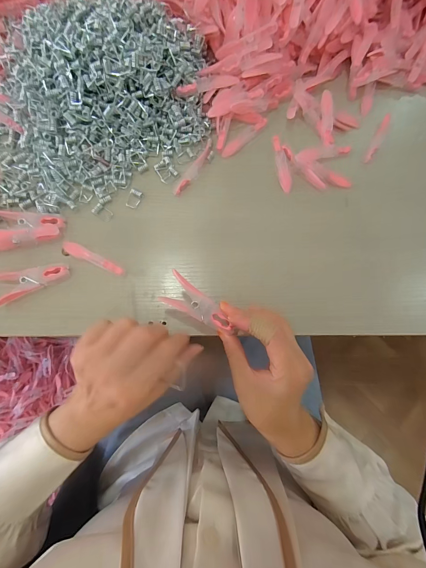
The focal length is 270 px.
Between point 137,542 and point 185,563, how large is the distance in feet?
0.12

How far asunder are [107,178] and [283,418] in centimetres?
32.7

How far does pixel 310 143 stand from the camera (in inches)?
13.90

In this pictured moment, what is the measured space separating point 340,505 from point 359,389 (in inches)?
33.92

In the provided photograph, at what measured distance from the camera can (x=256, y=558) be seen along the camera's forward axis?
0.18 metres

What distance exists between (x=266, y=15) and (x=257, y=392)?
0.46m

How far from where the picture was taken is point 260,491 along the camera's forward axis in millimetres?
237

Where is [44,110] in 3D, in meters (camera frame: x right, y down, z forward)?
(-0.196, -0.202, 0.316)

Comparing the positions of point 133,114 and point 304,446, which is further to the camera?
point 133,114

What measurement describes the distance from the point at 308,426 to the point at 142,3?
50.4 cm

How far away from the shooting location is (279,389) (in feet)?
0.75

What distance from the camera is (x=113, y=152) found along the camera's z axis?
32.8 centimetres

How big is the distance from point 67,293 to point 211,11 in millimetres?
399

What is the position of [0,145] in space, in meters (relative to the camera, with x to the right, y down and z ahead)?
(-0.260, -0.169, 0.332)

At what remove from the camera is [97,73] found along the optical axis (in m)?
0.30

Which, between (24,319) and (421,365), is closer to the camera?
(24,319)

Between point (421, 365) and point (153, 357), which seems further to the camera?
point (421, 365)

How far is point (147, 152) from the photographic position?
0.34 meters

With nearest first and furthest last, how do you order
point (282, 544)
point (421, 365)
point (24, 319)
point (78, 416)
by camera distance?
point (282, 544)
point (78, 416)
point (24, 319)
point (421, 365)

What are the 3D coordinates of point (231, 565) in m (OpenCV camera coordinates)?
(0.012, 0.185, 0.178)

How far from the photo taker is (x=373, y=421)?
3.131 feet

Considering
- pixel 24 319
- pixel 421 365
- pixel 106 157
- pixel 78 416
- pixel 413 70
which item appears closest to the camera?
pixel 78 416

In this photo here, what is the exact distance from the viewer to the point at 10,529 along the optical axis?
23.6cm
